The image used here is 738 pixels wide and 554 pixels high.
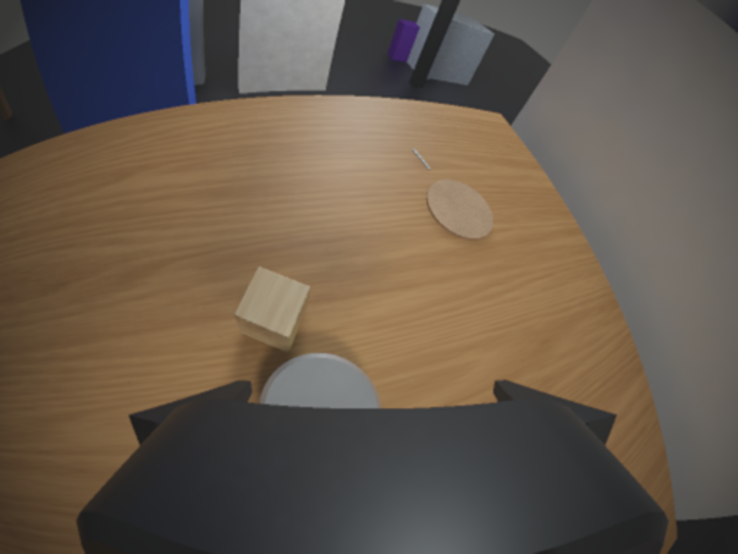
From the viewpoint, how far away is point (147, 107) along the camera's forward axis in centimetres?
91.9

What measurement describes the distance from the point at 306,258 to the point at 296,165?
0.12m

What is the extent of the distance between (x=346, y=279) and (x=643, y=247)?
46.3 cm

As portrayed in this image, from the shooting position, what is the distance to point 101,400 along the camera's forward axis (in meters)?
0.18

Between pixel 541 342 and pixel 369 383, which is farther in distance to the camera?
pixel 541 342

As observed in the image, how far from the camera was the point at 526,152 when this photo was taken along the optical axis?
49.3 centimetres

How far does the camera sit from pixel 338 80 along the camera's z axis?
1.73 m

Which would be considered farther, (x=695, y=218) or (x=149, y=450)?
(x=695, y=218)

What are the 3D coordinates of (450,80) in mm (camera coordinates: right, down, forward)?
(625, -1509, 2089)

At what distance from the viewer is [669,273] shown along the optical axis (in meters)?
0.33

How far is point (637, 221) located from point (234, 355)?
1.870ft

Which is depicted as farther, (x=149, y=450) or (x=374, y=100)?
(x=374, y=100)

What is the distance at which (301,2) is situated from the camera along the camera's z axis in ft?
3.62

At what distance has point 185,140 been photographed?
0.32 meters

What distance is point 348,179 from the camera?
1.141 ft

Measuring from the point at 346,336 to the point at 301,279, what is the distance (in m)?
0.06

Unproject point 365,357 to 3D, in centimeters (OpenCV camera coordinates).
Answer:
(-0.3, 6.6, 26.0)
